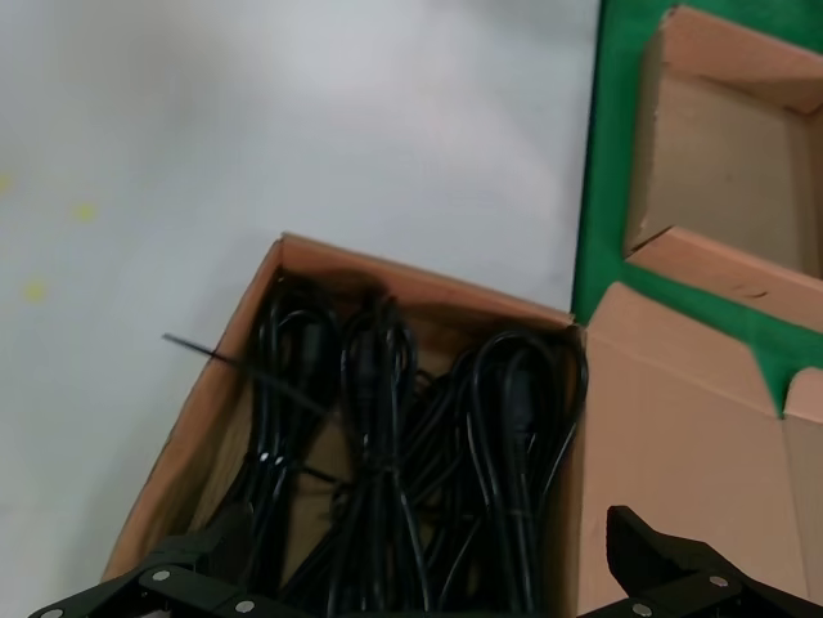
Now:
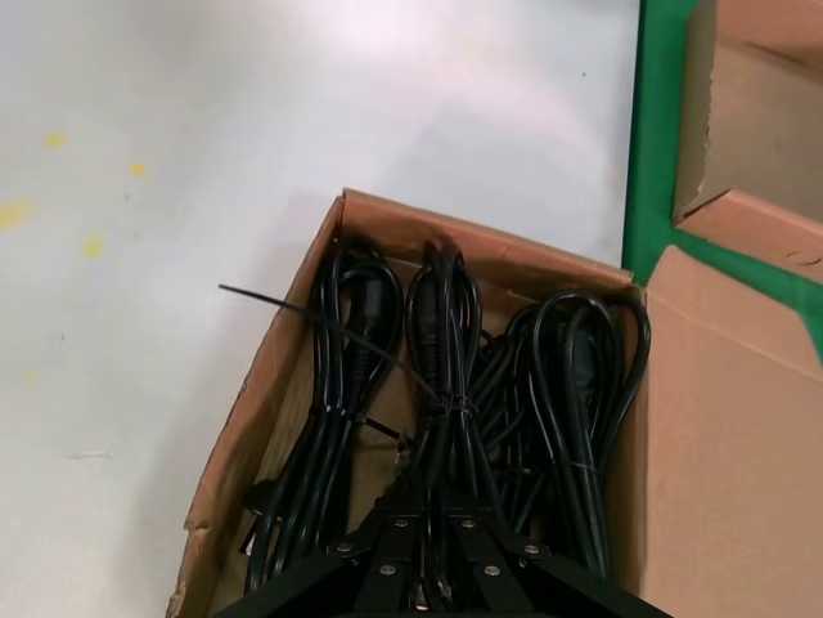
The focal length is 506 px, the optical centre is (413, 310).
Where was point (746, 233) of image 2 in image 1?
[692, 268]
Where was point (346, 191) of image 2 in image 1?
[285, 235]
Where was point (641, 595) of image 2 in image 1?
out of view
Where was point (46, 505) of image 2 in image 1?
out of view
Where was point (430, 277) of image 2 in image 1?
[368, 325]
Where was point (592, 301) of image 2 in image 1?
[532, 341]
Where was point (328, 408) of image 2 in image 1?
[264, 457]
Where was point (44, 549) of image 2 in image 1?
out of view
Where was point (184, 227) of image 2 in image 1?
[128, 269]
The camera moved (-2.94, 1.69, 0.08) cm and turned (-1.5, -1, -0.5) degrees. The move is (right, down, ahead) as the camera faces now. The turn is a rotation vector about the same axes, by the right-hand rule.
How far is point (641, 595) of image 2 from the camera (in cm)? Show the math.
In image 1: out of view, so can't triangulate
Depth ~ 23.0 cm
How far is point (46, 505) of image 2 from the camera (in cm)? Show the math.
In image 1: out of view, so can't triangulate
Depth ~ 25.0 cm
